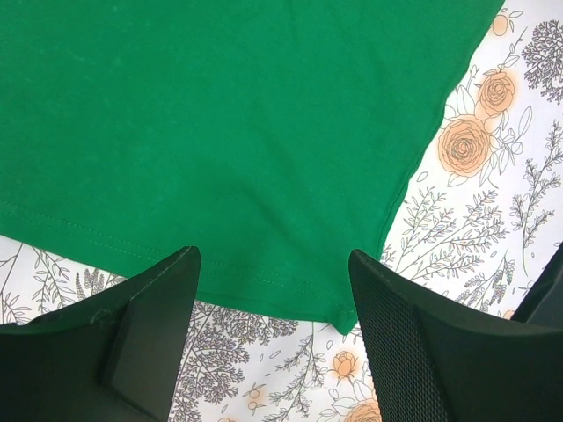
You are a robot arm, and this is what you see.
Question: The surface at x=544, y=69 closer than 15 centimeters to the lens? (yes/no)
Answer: no

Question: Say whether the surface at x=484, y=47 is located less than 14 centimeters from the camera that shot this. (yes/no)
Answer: no

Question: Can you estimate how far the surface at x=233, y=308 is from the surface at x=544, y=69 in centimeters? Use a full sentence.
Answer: The surface at x=233, y=308 lies at a distance from the surface at x=544, y=69 of about 26.4 centimeters.

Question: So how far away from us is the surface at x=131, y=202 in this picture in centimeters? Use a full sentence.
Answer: The range from the camera to the surface at x=131, y=202 is 20.4 centimeters.

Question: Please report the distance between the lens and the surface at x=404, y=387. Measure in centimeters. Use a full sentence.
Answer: From the viewpoint of this photo, the surface at x=404, y=387 is 8.4 centimeters away.

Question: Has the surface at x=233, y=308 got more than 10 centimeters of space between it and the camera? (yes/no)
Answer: yes

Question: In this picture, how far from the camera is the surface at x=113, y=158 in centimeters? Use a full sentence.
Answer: The camera sees the surface at x=113, y=158 at a depth of 19.9 centimeters.

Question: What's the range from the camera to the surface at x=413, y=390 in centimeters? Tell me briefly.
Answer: The camera depth at the surface at x=413, y=390 is 7.8 centimeters.

